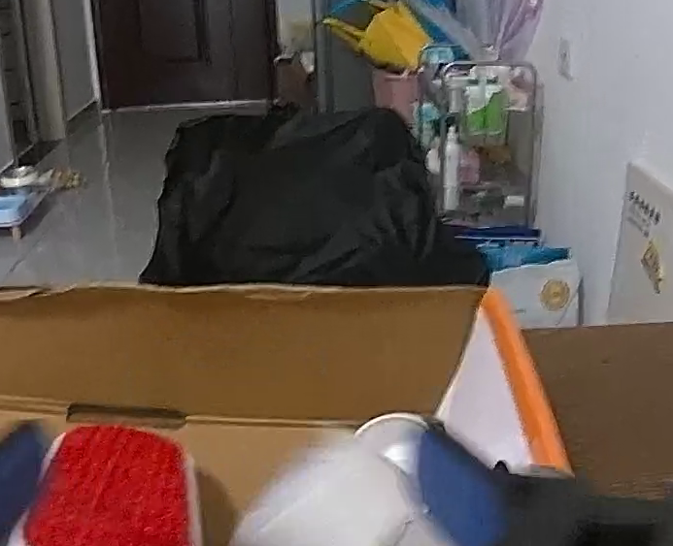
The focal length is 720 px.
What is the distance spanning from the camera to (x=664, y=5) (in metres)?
1.07

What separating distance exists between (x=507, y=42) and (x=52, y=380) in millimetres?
1925

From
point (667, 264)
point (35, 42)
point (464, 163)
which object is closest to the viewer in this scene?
point (667, 264)

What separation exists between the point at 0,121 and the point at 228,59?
5.802ft

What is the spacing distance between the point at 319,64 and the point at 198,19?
5.871 feet

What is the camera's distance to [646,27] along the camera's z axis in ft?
3.79

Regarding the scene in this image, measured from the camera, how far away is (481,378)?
0.899ft

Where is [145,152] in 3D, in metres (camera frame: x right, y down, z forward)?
(-0.951, -0.606, 3.505)

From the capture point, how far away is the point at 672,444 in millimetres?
306

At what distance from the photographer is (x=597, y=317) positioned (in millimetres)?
1449

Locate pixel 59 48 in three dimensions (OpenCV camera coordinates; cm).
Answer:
(-156.9, -130.4, 381.2)

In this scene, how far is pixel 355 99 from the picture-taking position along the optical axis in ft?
9.09

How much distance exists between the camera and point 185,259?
1.22m

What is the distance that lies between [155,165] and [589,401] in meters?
3.19

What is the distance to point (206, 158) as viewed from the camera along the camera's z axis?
4.319 ft

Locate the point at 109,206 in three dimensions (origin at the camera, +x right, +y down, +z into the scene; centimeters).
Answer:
(-91.1, -27.1, 280.8)

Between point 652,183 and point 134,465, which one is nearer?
point 134,465

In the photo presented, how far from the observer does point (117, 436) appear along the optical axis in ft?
0.87

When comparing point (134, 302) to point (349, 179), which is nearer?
point (134, 302)

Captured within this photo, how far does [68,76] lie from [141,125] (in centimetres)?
55.1

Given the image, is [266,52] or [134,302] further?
[266,52]

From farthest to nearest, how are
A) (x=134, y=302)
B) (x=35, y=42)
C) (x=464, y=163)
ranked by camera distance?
(x=35, y=42) > (x=464, y=163) > (x=134, y=302)

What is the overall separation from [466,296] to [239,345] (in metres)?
0.10
